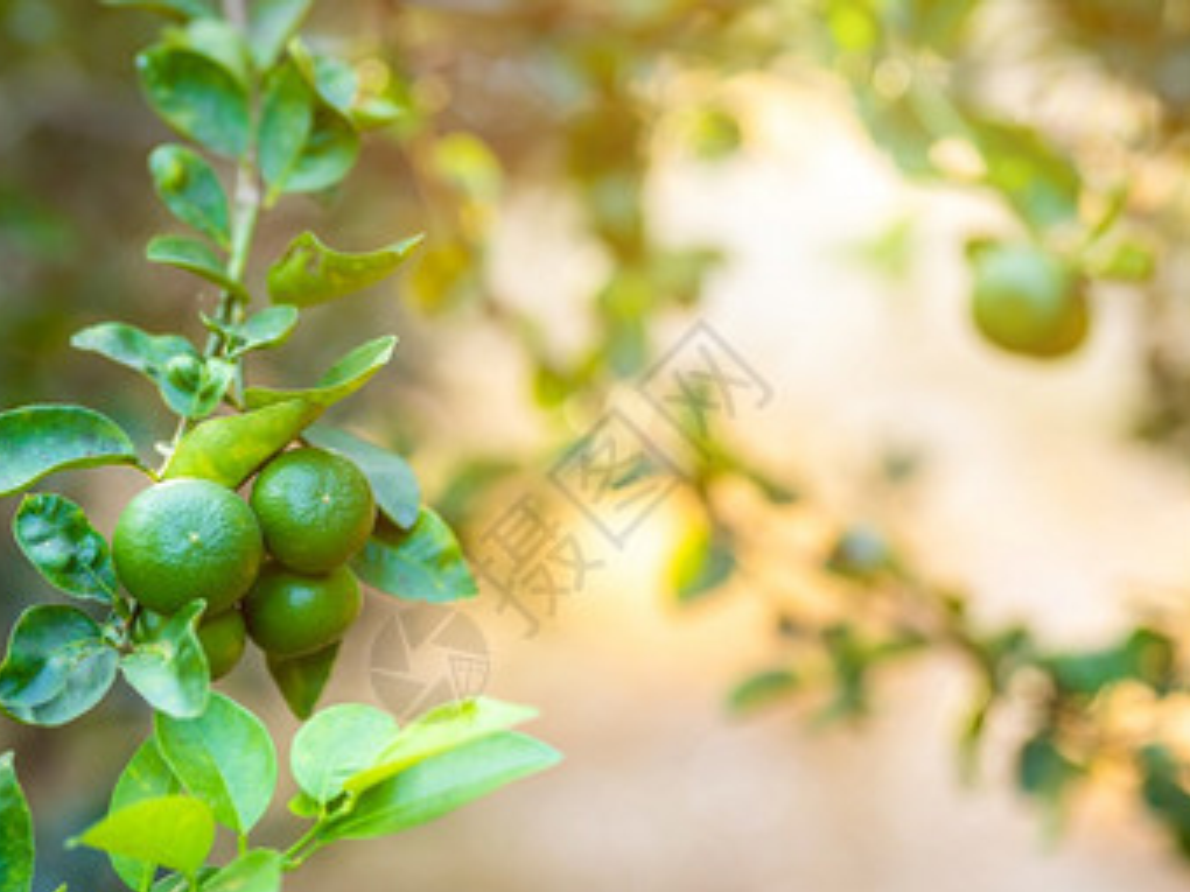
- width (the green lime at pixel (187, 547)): 4 cm
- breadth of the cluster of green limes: 7 cm
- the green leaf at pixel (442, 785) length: 7 cm
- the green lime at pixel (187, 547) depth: 57 cm
